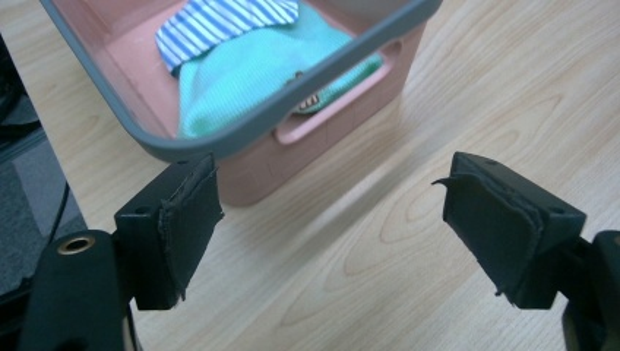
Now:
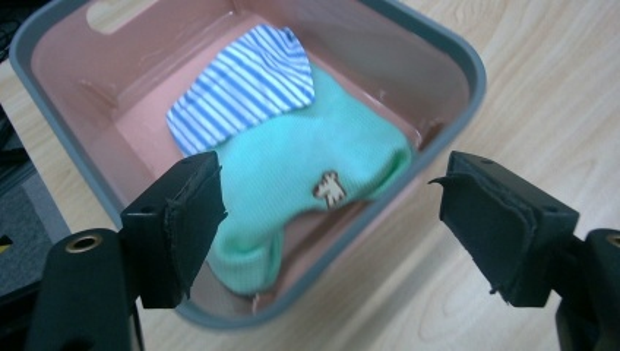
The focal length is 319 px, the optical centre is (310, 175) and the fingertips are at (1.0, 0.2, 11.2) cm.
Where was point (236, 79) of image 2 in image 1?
[225, 1]
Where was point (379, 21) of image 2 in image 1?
out of view
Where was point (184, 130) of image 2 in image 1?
[171, 45]
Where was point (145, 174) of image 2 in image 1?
[130, 87]
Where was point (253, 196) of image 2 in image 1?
[228, 90]
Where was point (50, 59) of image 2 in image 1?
out of view
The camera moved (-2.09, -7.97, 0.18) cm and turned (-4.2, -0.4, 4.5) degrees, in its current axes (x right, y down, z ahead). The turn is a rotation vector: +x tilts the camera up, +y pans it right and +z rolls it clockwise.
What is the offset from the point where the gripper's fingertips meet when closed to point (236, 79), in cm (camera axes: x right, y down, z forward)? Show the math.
Same point in image 1: (225, 1)
Lens distortion: small
Without the rotation = (225, 1) rotated by (4.2, 0.4, -4.5) degrees = (209, -23)
Disparity in y = -23 − 79 = -102 px
Pixels from centre = -23 − 175 = -198 px
Depth = (focal length × move down − pixels from centre × move ahead) ÷ disparity = (319 × (-7.97) − (-198) × 0.18) ÷ (-102) = (-2542.43 − (-35.64)) ÷ (-102) = -2506.79 ÷ (-102) = 24.6 cm
Right of the camera = (x − centre x) × depth ÷ focal length = (236 − 310) × 24.6 ÷ 319 = -5.7 cm
Down from the camera = (y − centre y) × depth ÷ focal length = (79 − 175) × 24.6 ÷ 319 = -7.4 cm
Offset = (right, down, depth) − fingertips = (-5.7, -7.4, 24.6) − (1.0, 0.2, 11.2) = (-6.7, -7.6, 13.4) cm
Between the fingers? no
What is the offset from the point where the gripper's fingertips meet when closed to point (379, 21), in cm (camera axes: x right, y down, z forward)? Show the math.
Same point in image 1: out of view, so can't triangulate
Estimated depth ≈ 20.3 cm
Right of the camera = (x − centre x) × depth ÷ focal length = (379 − 310) × 20.3 ÷ 319 = 4.4 cm
Down from the camera = (y − centre y) × depth ÷ focal length = (21 − 175) × 20.3 ÷ 319 = -9.8 cm
Offset = (right, down, depth) − fingertips = (4.4, -9.8, 20.3) − (1.0, 0.2, 11.2) = (3.4, -10.0, 9.1) cm
Between the fingers? no
